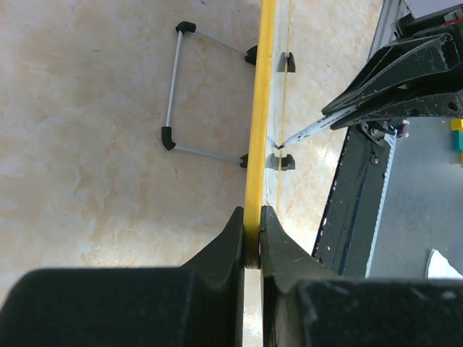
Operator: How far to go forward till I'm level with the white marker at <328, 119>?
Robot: 0.144m in the pointing direction.
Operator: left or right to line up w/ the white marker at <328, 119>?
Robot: From what I can see, right.
